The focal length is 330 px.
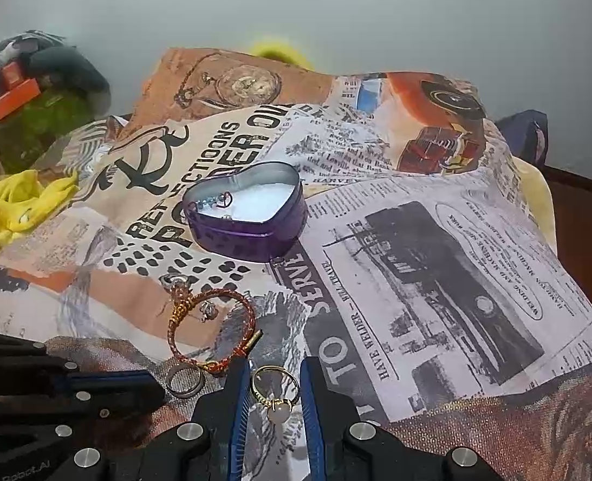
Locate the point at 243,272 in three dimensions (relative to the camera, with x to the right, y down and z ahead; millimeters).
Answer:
(-38, 22, 237)

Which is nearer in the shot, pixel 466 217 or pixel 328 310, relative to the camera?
pixel 328 310

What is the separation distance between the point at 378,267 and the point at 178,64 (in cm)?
68.1

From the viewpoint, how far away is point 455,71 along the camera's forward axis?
3.975 ft

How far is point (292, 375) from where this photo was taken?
0.553 ft

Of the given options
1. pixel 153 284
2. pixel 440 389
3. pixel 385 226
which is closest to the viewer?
pixel 440 389

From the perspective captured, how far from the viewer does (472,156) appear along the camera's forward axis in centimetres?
40.9

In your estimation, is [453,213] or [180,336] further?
[453,213]

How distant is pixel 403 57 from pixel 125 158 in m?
1.294

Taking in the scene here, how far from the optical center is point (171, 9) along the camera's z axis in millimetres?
1180

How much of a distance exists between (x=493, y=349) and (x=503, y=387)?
0.96 inches

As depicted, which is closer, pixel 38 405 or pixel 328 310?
pixel 38 405

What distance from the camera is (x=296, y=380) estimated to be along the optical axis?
166 mm

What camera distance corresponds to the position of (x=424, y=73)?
27.17 inches

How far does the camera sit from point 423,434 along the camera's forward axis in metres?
0.129

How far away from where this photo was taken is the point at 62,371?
0.129 meters

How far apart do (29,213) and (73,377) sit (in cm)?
52.9

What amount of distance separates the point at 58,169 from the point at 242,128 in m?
0.865

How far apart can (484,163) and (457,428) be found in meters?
0.356

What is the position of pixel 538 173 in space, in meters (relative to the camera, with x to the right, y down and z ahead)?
(0.387, -0.121, 0.425)

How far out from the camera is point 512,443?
116 millimetres

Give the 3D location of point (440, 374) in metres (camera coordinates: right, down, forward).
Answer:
(0.077, 0.067, 0.152)

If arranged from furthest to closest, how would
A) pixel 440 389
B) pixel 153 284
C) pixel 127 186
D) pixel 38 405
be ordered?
pixel 127 186 > pixel 153 284 > pixel 440 389 > pixel 38 405
